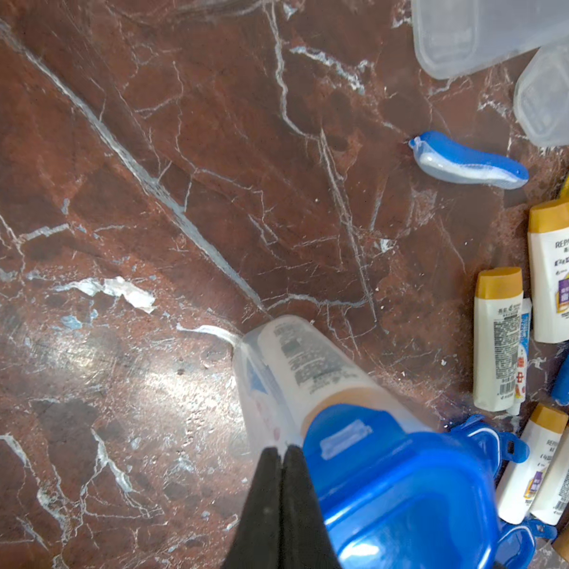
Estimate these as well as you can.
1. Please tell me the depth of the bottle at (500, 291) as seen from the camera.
26.1 cm
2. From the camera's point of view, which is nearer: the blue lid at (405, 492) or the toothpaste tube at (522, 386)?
the blue lid
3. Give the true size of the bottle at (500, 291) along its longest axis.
12.0 cm
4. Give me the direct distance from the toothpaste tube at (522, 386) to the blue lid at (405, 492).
28.3 cm
